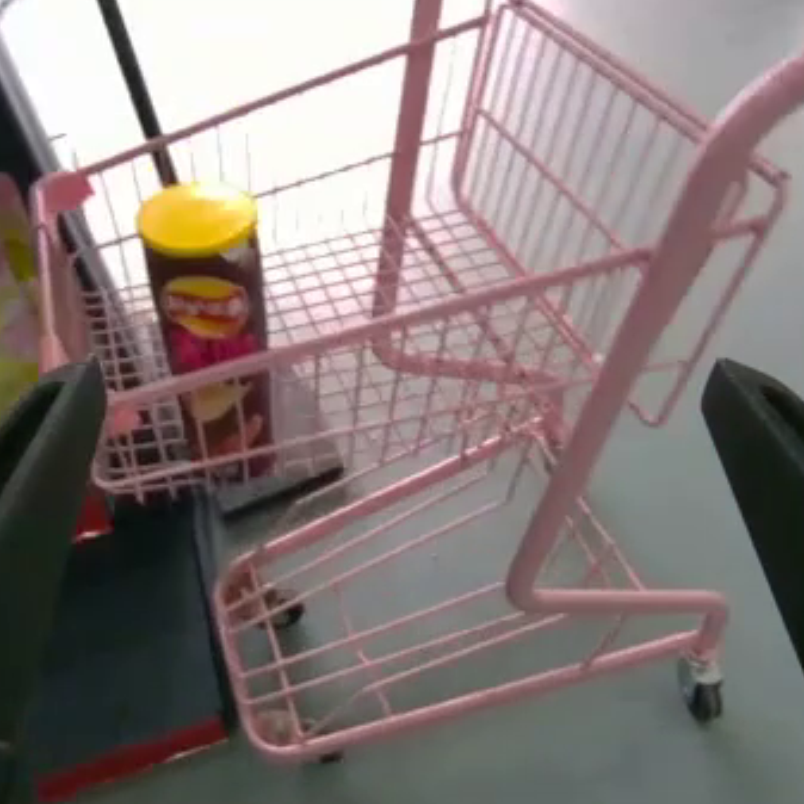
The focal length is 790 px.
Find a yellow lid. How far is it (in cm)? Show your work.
Position in the image: (196, 218)
Opposite edges: (139, 220), (256, 220)
Apparent size = 256 - 139 = 117 px
Real size ≈ 6.7 cm
Distance = focal length · real size / apparent size = 790 · 6.7 / 117 = 45.2 cm
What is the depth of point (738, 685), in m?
1.040
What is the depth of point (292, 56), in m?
2.408
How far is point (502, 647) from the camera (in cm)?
108.3
